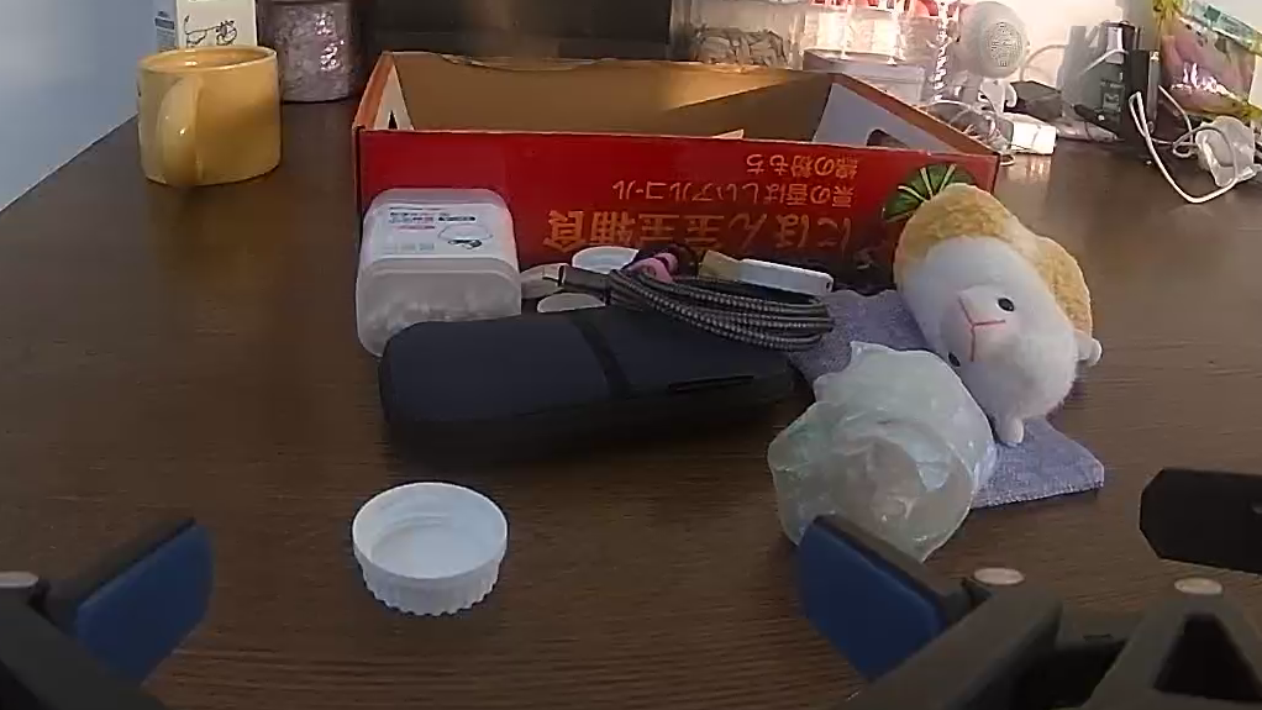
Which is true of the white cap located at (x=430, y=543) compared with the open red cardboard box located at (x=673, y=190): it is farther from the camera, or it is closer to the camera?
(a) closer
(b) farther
a
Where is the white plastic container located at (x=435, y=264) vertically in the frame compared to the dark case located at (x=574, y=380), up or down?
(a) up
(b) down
a
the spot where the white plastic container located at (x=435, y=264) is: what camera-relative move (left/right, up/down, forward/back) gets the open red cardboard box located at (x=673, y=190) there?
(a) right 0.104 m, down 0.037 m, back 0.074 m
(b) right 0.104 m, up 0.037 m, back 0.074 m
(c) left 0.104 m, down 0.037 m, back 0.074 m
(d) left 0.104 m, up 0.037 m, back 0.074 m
c
